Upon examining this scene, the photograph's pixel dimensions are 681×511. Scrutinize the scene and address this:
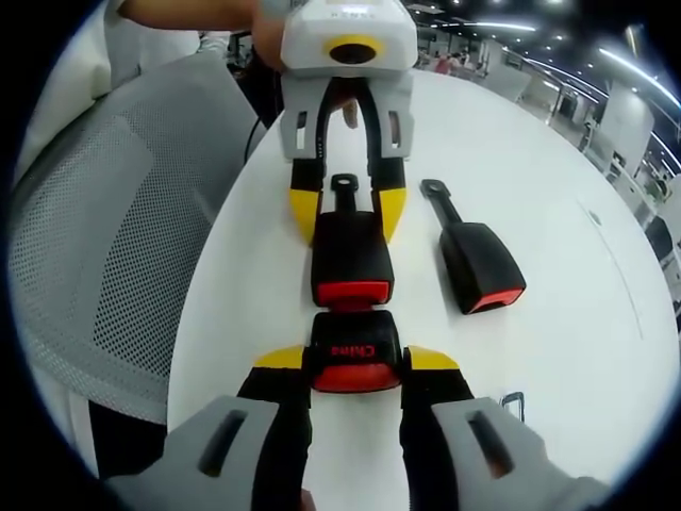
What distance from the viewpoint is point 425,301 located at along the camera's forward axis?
15.8 centimetres

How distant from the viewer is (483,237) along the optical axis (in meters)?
0.157

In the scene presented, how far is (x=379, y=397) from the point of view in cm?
11.6

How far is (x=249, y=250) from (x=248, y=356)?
0.091 metres

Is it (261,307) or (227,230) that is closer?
(261,307)

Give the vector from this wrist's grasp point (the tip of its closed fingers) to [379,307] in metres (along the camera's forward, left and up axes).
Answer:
(0.029, -0.020, 0.023)

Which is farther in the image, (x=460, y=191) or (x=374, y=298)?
(x=460, y=191)

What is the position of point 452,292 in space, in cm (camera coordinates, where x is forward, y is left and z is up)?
(16.1, -8.4, -3.2)

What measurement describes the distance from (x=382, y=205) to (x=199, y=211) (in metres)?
0.190

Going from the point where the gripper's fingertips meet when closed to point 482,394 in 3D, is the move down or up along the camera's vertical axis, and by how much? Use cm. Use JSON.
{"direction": "down", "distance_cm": 3.7}

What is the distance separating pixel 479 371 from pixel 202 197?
0.306 meters

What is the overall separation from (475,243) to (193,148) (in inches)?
11.64

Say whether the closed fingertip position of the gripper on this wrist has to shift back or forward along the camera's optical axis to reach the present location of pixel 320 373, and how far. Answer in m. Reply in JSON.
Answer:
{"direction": "back", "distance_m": 0.020}

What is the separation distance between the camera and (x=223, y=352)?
0.421 feet

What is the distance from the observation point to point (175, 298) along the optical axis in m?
0.160

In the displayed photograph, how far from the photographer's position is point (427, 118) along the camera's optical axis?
1.200 ft

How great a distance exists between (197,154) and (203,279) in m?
0.146

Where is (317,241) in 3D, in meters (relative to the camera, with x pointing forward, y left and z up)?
(0.158, 0.020, 0.008)

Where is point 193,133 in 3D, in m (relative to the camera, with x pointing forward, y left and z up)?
(0.187, 0.175, 0.136)

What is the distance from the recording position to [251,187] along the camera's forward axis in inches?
9.39

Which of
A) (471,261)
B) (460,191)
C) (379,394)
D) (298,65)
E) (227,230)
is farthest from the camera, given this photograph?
(460,191)

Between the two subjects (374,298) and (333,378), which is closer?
(333,378)

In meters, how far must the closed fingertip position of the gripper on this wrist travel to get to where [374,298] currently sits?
0.038

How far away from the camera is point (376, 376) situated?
0.104 meters

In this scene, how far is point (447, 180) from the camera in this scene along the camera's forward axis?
0.811ft

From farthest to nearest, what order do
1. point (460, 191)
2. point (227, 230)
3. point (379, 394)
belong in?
point (460, 191) → point (227, 230) → point (379, 394)

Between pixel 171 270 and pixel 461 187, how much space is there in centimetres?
32.6
